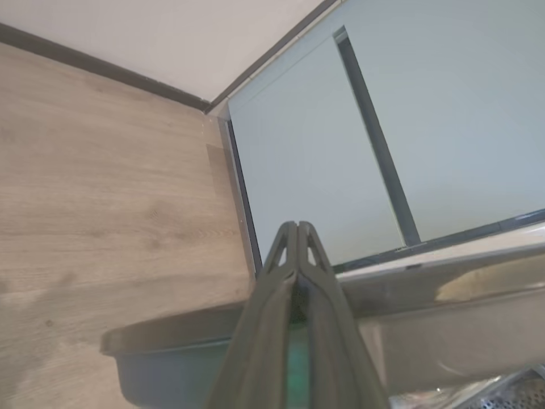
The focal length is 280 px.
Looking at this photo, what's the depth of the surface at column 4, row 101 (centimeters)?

57 centimeters

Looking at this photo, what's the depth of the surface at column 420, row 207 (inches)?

19 inches

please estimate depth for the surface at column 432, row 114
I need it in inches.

18 inches

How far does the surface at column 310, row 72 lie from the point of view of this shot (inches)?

26 inches

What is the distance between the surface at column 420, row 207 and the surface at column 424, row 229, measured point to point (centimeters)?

4 centimeters

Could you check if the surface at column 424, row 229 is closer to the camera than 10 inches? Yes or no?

No

